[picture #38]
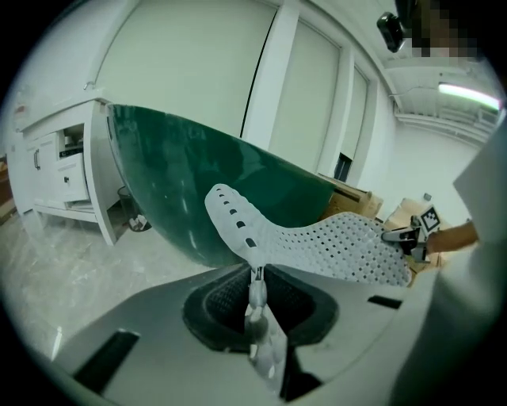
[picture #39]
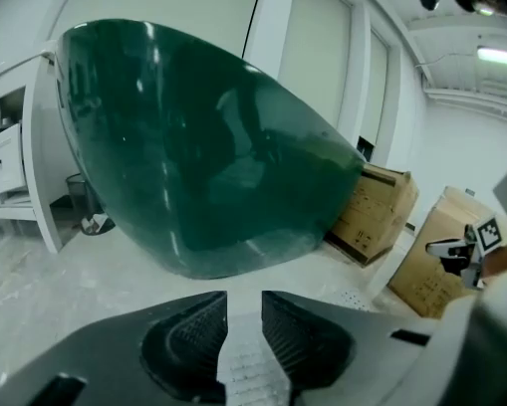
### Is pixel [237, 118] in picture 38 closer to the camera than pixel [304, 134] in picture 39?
Nope

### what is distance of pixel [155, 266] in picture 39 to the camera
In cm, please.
46.2 cm

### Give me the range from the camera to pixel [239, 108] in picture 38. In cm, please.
87.3 cm

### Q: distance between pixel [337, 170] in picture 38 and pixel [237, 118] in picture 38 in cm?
180.9 cm

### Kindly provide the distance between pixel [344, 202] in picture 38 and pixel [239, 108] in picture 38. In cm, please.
112.5 cm

